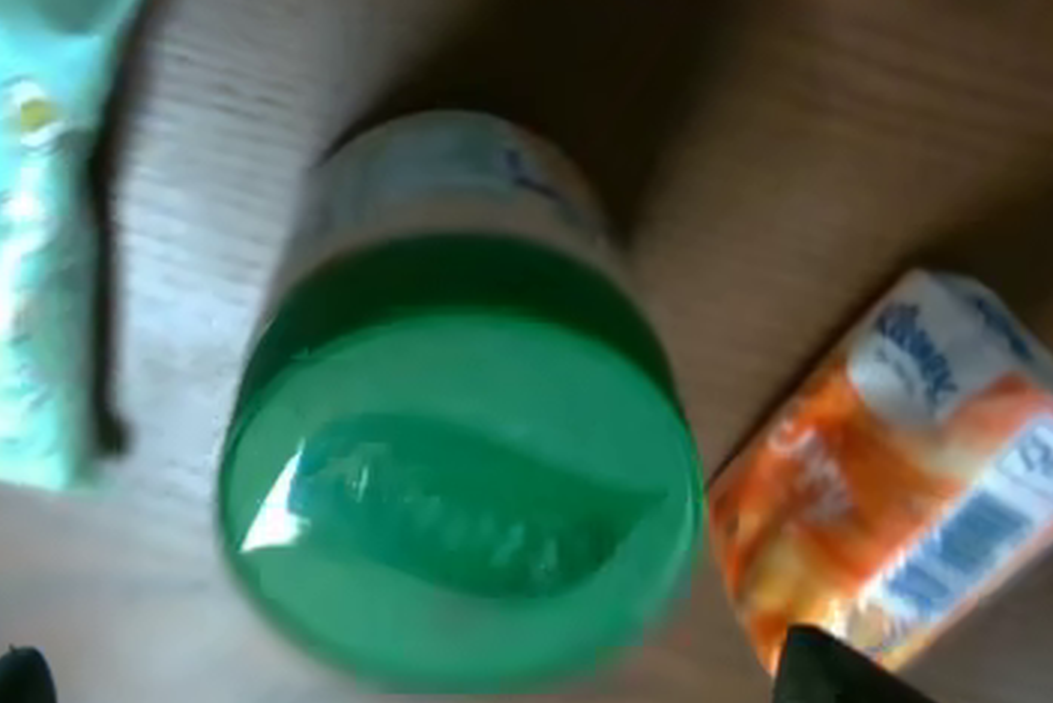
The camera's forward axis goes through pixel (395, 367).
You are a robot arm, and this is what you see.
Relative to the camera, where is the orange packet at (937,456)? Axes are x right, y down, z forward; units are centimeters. (9.4, 1.6, 16.7)
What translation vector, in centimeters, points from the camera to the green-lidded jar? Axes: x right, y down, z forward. (0.8, 1.4, 12.5)
